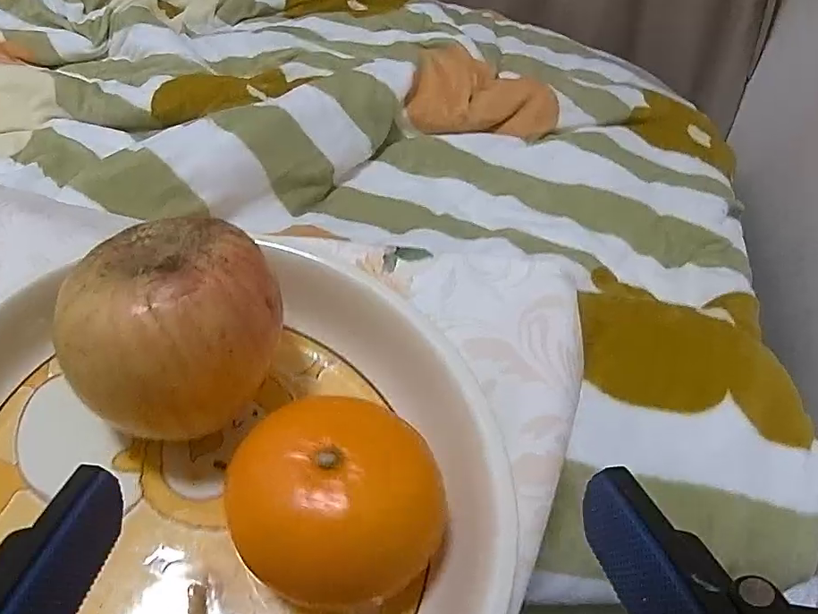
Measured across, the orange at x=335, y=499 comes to 5.5 centimetres.
